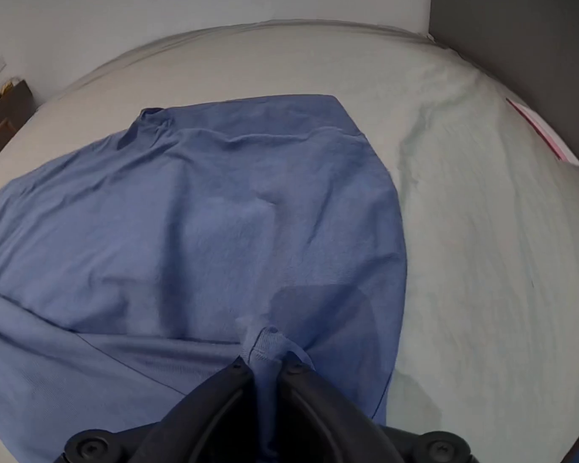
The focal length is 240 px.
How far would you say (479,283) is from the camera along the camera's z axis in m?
0.13

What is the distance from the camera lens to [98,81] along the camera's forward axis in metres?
0.56

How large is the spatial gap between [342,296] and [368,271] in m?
0.02

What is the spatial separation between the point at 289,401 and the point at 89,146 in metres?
0.35

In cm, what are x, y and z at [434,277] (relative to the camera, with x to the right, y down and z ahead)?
(9.2, 2.7, 13.3)

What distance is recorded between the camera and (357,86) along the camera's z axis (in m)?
0.29

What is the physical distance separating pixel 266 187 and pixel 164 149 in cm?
11.6

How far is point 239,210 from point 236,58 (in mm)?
431

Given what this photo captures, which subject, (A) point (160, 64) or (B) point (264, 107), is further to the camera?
(A) point (160, 64)

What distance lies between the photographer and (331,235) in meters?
0.14

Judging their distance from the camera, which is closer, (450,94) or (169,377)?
(169,377)

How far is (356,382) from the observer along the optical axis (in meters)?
0.10

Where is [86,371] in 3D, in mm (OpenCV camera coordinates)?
(-132, 90, 99)

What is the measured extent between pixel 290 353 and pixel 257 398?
24 millimetres

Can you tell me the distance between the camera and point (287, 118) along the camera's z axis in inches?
8.18

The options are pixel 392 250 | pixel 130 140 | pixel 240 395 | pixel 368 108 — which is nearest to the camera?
pixel 240 395

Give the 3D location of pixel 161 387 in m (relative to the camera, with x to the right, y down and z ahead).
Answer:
(-0.070, 0.086, 0.100)

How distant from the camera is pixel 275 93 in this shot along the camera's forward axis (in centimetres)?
27.9

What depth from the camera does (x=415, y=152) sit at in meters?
0.20

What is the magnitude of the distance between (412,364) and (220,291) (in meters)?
0.11

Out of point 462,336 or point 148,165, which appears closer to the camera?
point 462,336

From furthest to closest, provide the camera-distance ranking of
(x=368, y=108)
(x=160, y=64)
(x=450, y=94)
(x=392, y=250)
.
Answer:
(x=160, y=64) > (x=450, y=94) > (x=368, y=108) > (x=392, y=250)

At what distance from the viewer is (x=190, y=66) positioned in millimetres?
414
